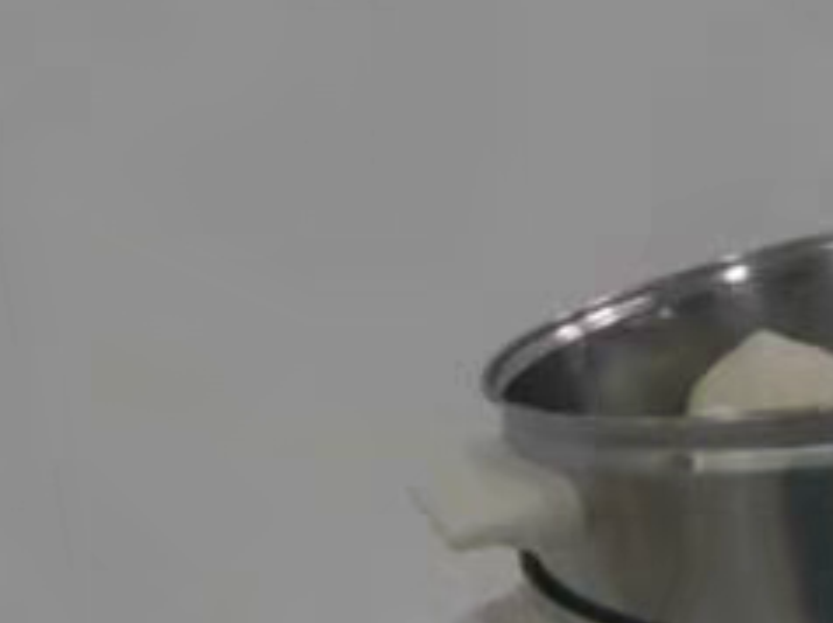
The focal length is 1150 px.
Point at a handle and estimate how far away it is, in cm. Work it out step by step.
Pixel: (491, 495)
Edge pixels: (428, 519), (557, 476)
Size in the image = √((557 - 428)² + (519 - 476)²) = 136 px
Real size ≈ 4.3 cm
Depth = focal length · real size / size in the image = 1150 · 4.3 / 136 = 36.4 cm
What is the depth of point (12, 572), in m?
0.73
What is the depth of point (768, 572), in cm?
30.5
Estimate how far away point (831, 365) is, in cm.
47.5
